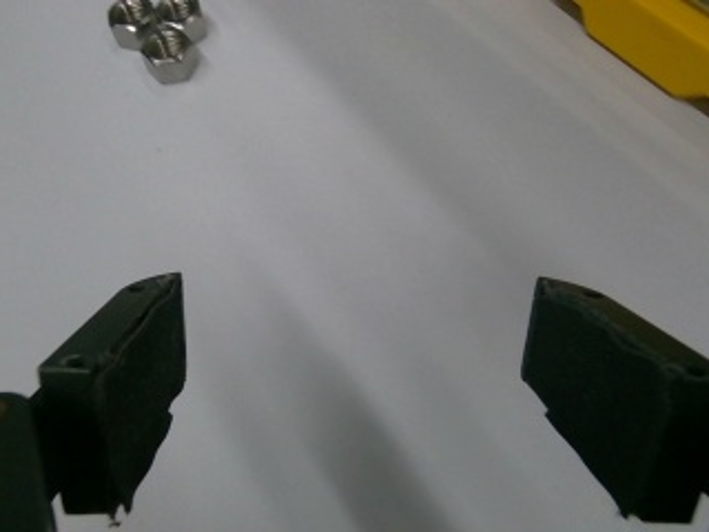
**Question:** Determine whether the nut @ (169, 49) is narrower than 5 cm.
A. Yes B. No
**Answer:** A

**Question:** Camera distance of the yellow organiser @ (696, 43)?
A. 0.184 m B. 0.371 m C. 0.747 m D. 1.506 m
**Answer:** A

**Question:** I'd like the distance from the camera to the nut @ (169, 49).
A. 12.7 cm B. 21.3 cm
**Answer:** B

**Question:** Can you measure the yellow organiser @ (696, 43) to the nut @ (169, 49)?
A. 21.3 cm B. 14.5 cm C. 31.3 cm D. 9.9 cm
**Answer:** A

